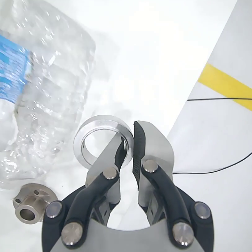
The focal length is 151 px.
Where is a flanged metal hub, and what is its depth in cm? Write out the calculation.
Location: (32, 205)
Edge pixels: (19, 220), (44, 186)
Apparent size = sqrt((44 - 19)^2 + (220 - 186)^2) = 42 px
Actual size ≈ 4.5 cm
Depth = focal length * actual size / apparent size = 151 * 4.5 / 42 = 16.2 cm
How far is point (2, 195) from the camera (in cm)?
18.1
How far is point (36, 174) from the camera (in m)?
0.14
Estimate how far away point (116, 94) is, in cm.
15.7
